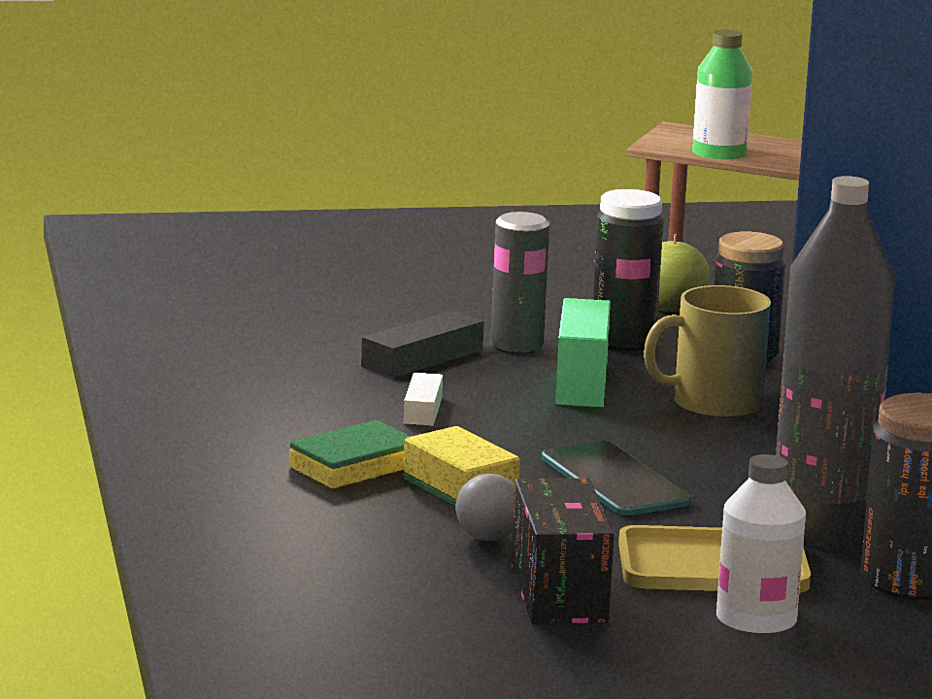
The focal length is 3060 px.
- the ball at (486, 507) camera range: 8.4 ft.
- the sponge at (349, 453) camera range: 8.8 ft.
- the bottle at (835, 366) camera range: 8.3 ft.
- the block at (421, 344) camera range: 9.7 ft.
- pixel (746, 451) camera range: 9.2 ft.
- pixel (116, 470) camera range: 8.9 ft.
